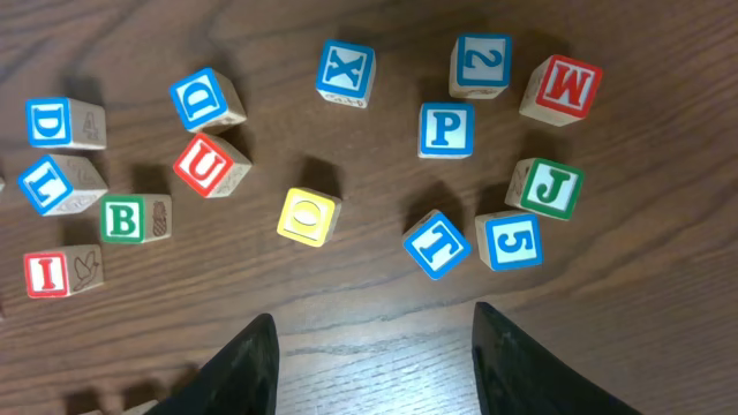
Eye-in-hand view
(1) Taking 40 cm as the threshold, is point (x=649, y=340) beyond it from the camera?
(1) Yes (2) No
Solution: (2)
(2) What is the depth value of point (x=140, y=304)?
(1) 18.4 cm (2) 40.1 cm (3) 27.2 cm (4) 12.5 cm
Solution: (3)
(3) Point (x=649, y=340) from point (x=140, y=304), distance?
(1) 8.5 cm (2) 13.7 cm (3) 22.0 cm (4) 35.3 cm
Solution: (4)
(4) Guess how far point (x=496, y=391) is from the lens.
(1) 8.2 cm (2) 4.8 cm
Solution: (1)
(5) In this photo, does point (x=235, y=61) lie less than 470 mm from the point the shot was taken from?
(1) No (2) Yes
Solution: (2)
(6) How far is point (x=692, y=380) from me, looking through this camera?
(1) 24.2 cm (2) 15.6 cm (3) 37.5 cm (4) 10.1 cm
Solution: (1)
